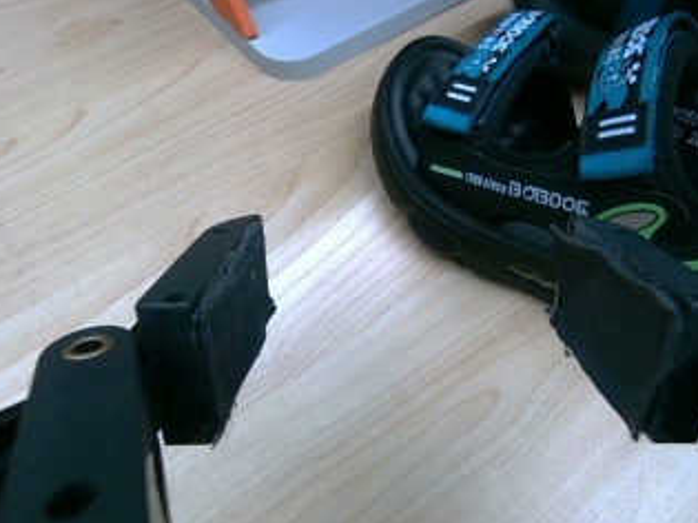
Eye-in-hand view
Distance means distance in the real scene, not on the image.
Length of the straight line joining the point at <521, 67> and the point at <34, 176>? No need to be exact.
about 216 millimetres
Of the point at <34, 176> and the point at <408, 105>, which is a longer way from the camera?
the point at <34, 176>
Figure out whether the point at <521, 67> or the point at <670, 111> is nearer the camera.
the point at <670, 111>
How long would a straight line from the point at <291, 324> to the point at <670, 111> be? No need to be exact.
about 141 millimetres
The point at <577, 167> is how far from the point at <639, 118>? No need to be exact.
about 22 millimetres
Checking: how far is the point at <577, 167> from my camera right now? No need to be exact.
about 144 millimetres
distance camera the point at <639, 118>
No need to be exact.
about 126 millimetres
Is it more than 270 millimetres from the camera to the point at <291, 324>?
no
